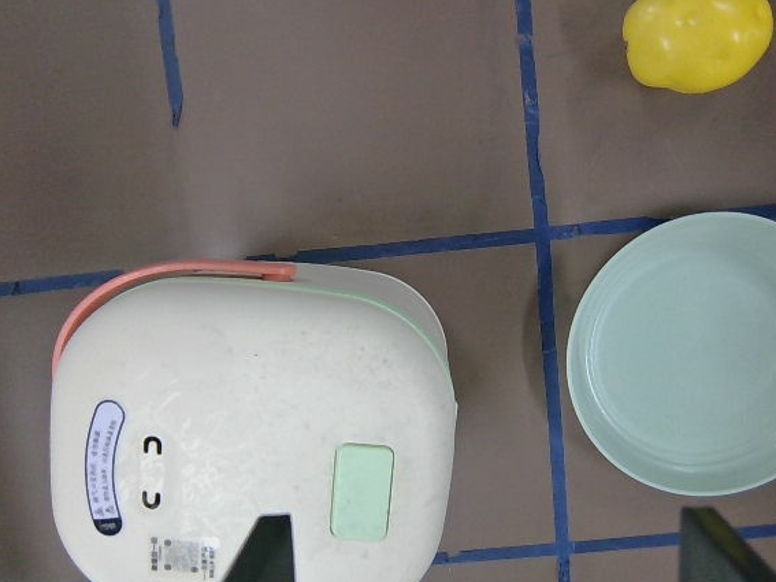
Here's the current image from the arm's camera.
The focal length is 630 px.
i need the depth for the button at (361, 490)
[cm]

The range from the camera to the button at (361, 490) is 28.5 centimetres.

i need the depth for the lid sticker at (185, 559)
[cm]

The range from the camera to the lid sticker at (185, 559) is 29.0 centimetres.

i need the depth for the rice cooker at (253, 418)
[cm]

The range from the camera to the rice cooker at (253, 418) is 28.1 centimetres.

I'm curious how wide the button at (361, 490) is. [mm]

To fit around the button at (361, 490), the fingers should spread 26 millimetres.

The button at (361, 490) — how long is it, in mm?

The maximum extent of the button at (361, 490) is roughly 46 millimetres.

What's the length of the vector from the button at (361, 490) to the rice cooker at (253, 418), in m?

The button at (361, 490) and the rice cooker at (253, 418) sit about 0.058 metres from each other.

